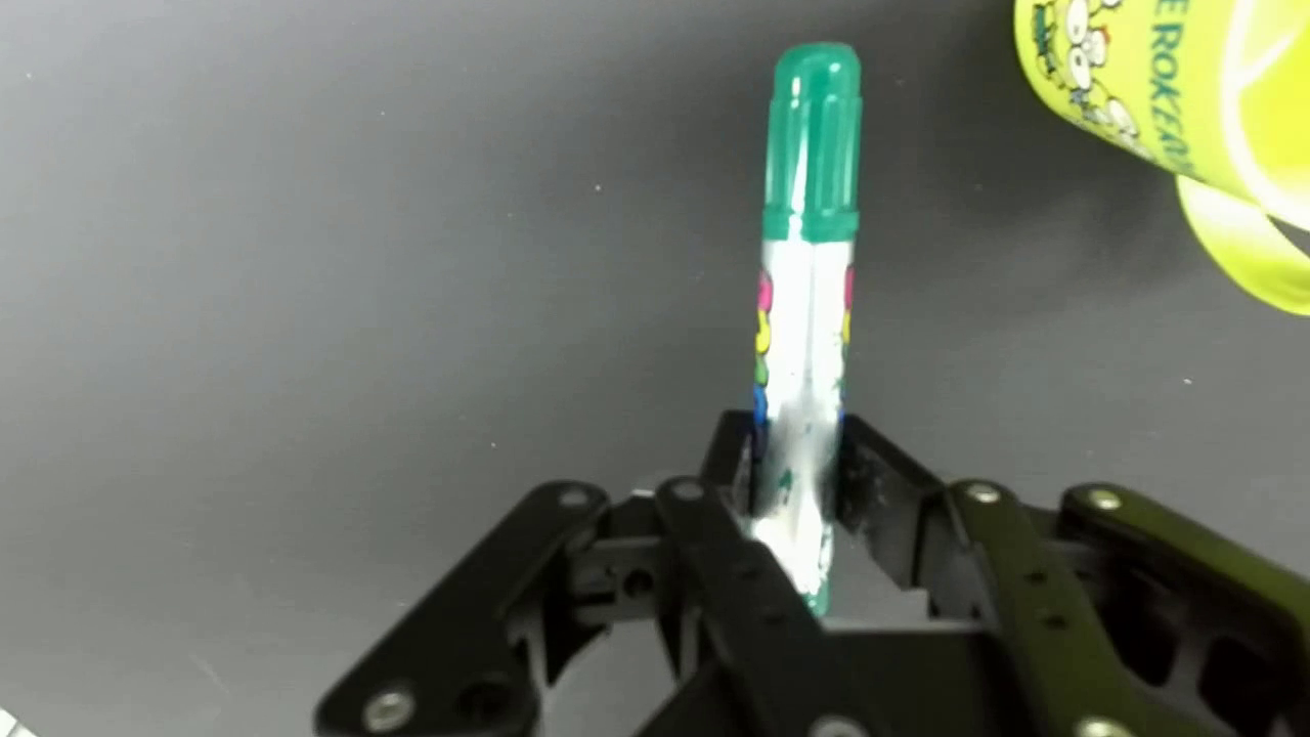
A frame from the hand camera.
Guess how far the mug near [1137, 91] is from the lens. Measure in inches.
6.4 inches
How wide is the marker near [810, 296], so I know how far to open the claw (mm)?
18 millimetres
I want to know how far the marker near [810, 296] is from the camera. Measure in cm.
14.8 centimetres
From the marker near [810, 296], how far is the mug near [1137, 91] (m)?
0.087 metres
